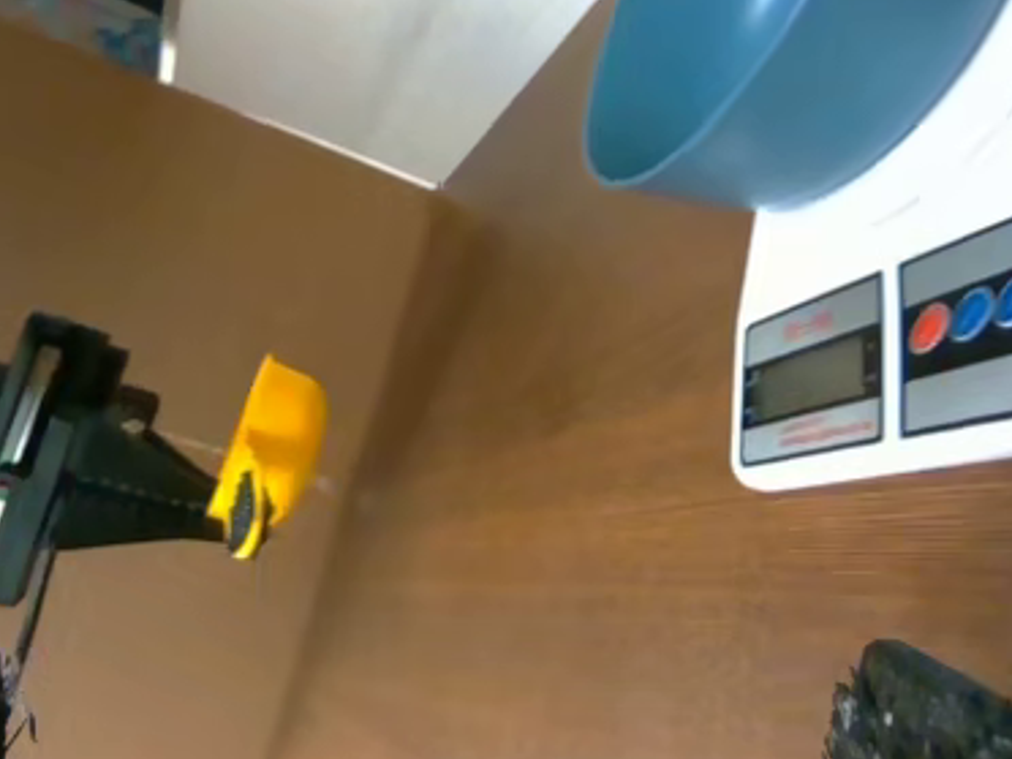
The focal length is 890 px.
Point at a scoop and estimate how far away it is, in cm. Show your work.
Location: (273, 452)
Endpoints: (236, 555), (304, 374)
Size in pixels = sqrt((304 - 236)^2 + (555 - 374)^2) = 193 px
True size: about 6.9 cm
Distance from the camera = focal length * true size / size in pixels = 890 * 6.9 / 193 = 31.8 cm
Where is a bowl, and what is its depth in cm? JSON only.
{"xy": [822, 1], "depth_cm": 21.8}
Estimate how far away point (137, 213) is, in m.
1.036
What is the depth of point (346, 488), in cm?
101.7
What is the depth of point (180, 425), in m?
0.984
